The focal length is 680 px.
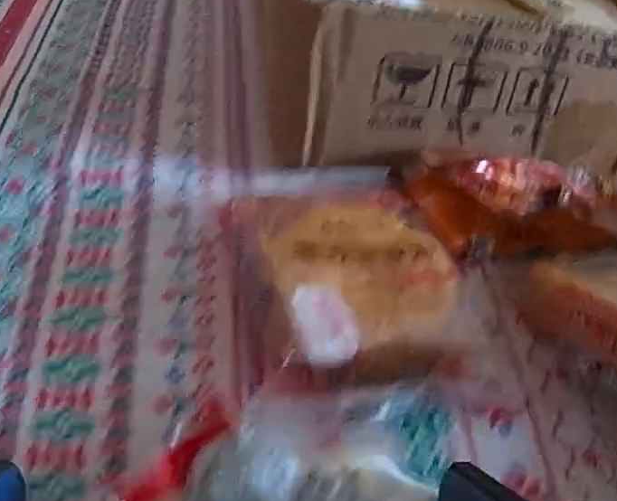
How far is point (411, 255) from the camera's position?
0.627 ft

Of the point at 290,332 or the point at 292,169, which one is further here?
the point at 292,169

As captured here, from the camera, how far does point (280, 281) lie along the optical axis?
0.560ft

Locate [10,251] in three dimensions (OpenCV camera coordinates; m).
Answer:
(-0.095, -0.001, 0.202)

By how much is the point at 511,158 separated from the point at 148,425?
0.499 feet

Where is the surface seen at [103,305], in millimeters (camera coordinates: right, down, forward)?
(-60, 16, 191)

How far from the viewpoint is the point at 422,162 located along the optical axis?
23.0 centimetres

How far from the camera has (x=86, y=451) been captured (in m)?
0.155

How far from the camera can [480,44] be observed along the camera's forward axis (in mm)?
206

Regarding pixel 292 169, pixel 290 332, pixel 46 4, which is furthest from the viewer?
pixel 46 4

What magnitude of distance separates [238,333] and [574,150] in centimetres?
14.6

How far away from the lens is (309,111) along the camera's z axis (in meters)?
0.219

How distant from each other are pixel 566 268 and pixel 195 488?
12.4cm

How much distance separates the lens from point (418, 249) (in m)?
0.194

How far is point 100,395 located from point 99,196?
0.082 metres

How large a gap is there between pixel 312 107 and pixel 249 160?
4.0 cm

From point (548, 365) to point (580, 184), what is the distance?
7.2 cm

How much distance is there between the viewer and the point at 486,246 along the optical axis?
8.68 inches

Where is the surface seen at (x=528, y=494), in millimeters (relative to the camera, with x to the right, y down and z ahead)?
(59, 62, 161)

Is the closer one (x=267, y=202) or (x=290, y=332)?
(x=290, y=332)

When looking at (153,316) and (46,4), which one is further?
(46,4)

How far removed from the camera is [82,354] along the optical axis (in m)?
0.177

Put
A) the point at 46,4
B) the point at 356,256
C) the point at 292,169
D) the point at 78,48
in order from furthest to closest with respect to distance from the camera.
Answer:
the point at 46,4 → the point at 78,48 → the point at 292,169 → the point at 356,256
